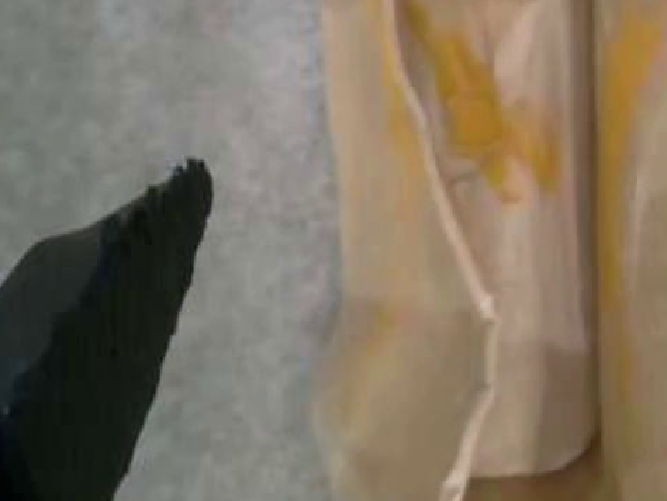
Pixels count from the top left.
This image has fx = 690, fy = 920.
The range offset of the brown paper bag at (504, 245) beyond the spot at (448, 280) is 1.5 inches.
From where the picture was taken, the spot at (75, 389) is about 3.5 inches away.
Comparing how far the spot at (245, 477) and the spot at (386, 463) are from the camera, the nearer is the spot at (386, 463).
